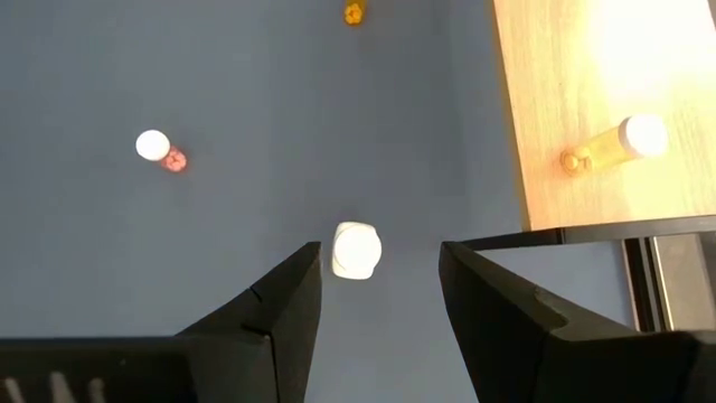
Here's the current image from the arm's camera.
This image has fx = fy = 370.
What distance lies between the white cap at (x=152, y=144) and the tips of the gripper (cm)?
=> 29.0 cm.
